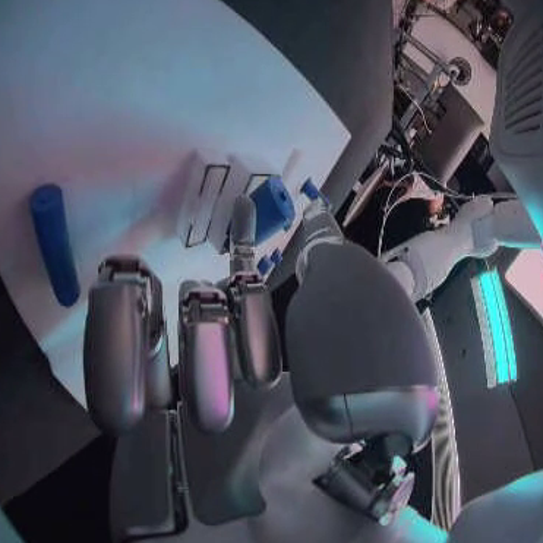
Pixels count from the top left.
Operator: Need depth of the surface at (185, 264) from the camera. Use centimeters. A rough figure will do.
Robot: around 17 cm
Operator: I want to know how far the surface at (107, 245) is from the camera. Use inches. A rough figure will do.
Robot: around 3 in
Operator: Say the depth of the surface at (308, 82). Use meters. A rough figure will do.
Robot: around 0.13 m
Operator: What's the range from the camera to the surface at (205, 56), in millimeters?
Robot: around 67 mm
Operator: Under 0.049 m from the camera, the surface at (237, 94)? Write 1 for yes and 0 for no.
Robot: 0
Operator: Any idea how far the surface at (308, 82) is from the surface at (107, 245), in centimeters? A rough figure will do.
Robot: around 17 cm
